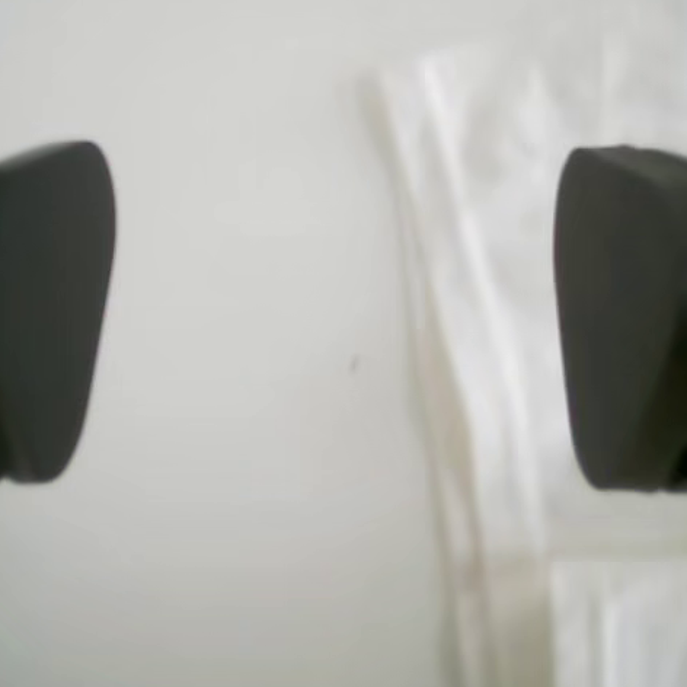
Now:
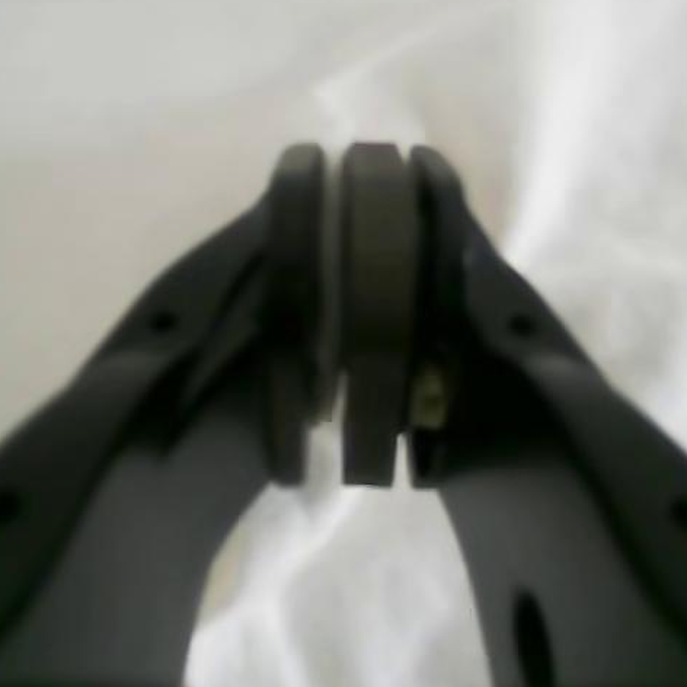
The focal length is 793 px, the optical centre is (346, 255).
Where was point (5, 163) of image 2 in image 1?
[363, 101]
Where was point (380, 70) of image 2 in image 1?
[561, 44]
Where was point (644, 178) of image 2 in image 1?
out of view
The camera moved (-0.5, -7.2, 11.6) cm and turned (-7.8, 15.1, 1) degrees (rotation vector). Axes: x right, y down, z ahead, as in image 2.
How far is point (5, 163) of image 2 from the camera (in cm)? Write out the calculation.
Same point in image 1: (363, 101)
Lens distortion: small
With the camera's turn undone = (363, 101) rotated by (7.8, -15.1, -1) degrees = (142, -21)
Shift in y = -21 - 163 = -184 px
Pixels from centre = -21 - 255 = -276 px
Depth = (focal length * move down - pixels from centre * move ahead) / shift = (793 * (-7.2) - (-276) * 11.6) / (-184) = (-5709.6 - (-3201.6)) / (-184) = -2508 / (-184) = 13.6 cm
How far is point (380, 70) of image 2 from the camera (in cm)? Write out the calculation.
Same point in image 1: (561, 44)
Lens distortion: small
With the camera's turn undone = (561, 44) rotated by (7.8, -15.1, -1) degrees = (347, -69)
Shift in y = -69 - 70 = -139 px
Pixels from centre = -69 - 255 = -324 px
Depth = (focal length * move down - pixels from centre * move ahead) / shift = (793 * (-7.2) - (-324) * 11.6) / (-139) = (-5709.6 - (-3758.4)) / (-139) = -1951.2 / (-139) = 14.0 cm
